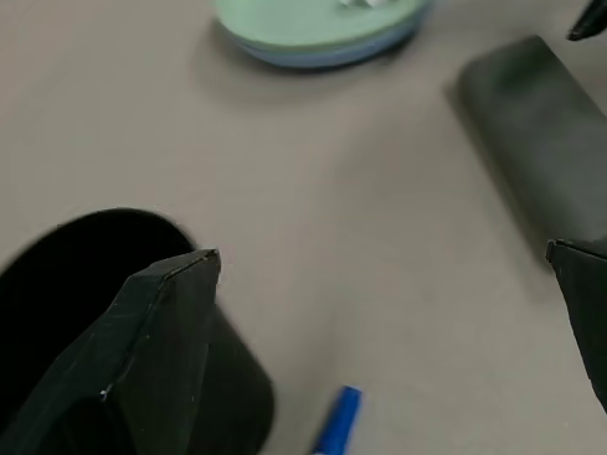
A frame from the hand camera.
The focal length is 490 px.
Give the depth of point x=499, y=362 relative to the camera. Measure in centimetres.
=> 22.2 cm
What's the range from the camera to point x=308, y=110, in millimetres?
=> 338 mm
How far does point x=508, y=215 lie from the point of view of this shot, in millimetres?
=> 259 mm
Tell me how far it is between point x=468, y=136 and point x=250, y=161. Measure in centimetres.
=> 14.0 cm
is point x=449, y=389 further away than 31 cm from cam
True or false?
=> false
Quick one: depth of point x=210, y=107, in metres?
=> 0.362 m
